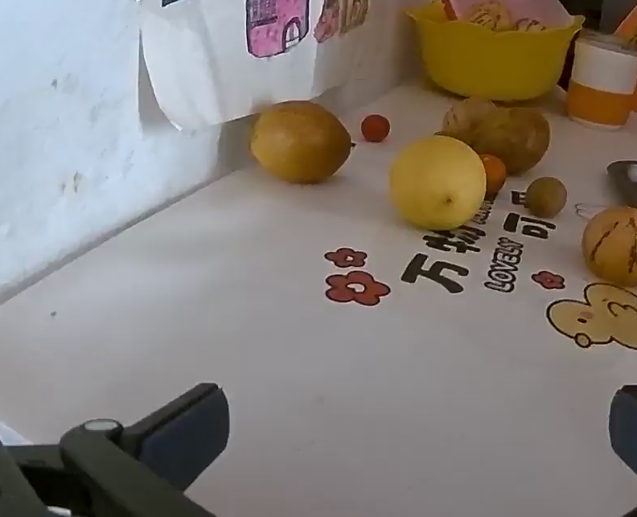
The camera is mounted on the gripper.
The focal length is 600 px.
Please verify whether the lens is less than 100 mm from the spot at column 12, row 135. (Y/N)
N.
Give the 3D distance separating the spot at column 283, row 514 and the spot at column 622, row 490. Use millimetres. Just the number.
113
Estimate the camera's range to the spot at column 87, row 411. Use millimetres. Just the number.
196
The spot at column 12, row 135 from the spot at column 84, row 296, distance (millimetres)? Just the number.
79
